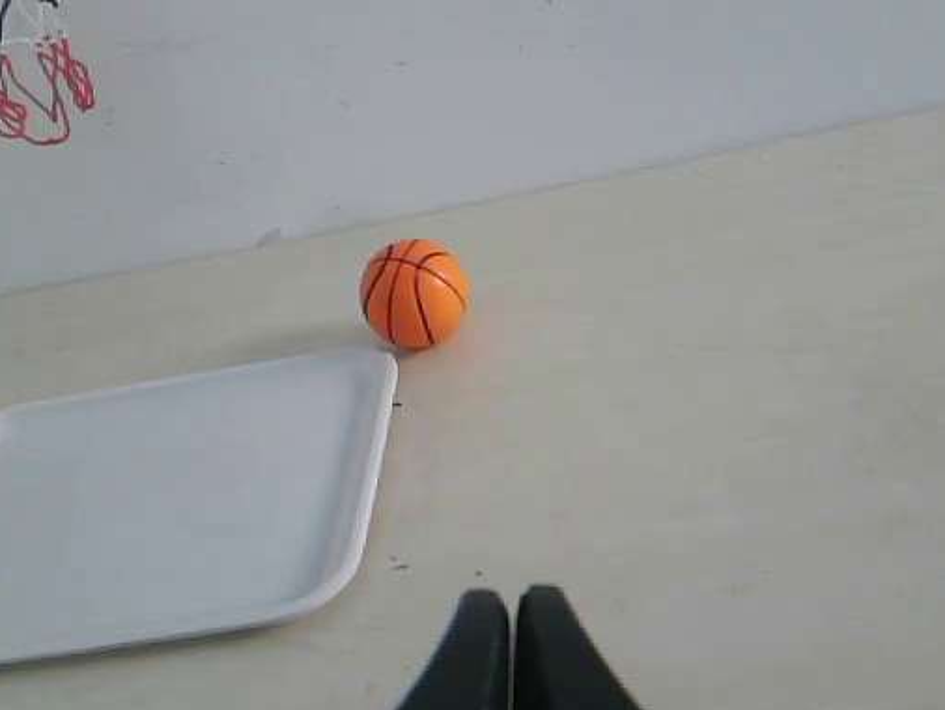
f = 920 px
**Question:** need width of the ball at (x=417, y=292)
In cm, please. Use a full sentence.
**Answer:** The physical width of the ball at (x=417, y=292) comes out to 6.0 cm.

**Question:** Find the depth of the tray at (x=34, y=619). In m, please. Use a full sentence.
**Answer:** Relative to the camera, the tray at (x=34, y=619) sits at a depth of 0.406 m.

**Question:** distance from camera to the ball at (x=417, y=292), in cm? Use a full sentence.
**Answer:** The z-distance from the camera to the ball at (x=417, y=292) is 49.9 cm.

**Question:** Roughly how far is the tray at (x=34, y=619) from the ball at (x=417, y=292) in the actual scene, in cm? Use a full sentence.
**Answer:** The tray at (x=34, y=619) and the ball at (x=417, y=292) are 23.9 cm apart.

